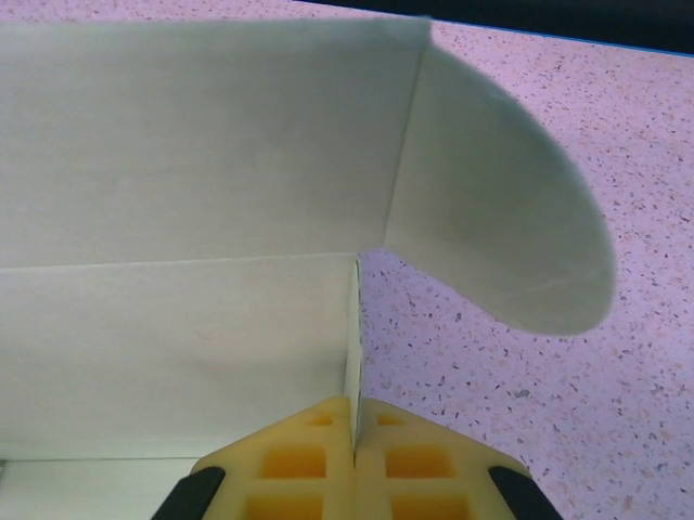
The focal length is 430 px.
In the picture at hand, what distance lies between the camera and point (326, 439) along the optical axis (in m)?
0.073

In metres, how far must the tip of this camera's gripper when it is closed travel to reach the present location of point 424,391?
0.116

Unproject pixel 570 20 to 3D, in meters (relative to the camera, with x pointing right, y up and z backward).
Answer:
(0.182, 0.200, -0.344)

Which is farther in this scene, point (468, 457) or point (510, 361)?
point (510, 361)

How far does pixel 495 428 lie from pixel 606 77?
0.902ft

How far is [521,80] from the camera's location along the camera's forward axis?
0.307m

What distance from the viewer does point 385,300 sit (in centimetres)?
22.2

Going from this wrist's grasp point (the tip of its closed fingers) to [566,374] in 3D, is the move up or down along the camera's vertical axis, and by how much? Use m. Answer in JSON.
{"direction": "down", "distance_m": 0.019}

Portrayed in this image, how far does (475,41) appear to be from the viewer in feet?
1.072

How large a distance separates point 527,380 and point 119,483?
187mm

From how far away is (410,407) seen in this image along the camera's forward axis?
197 millimetres

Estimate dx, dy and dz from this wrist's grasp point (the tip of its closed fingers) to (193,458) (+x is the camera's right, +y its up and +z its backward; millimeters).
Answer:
(-67, -48, -85)

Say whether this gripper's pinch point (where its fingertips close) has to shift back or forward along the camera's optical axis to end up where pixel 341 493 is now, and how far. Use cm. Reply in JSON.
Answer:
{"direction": "back", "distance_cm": 3.5}

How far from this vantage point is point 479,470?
0.062 meters

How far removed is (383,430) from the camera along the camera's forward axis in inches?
2.98

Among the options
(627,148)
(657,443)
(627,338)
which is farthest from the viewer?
(627,148)

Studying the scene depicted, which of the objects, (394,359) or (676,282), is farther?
(676,282)

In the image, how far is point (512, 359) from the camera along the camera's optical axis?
0.688 ft

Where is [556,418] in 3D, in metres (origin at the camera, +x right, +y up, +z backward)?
(0.097, -0.072, -0.197)

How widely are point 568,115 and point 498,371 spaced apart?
0.638ft

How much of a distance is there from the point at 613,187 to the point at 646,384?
122mm

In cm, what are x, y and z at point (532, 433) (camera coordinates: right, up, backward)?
(8.4, -7.8, -19.3)

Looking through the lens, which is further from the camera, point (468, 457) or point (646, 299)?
point (646, 299)

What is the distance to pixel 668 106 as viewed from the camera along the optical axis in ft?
0.982

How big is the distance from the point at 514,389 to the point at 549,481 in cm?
4.1

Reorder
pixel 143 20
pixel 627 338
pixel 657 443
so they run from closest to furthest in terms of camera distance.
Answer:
pixel 657 443 → pixel 627 338 → pixel 143 20

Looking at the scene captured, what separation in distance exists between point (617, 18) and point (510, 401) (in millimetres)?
327
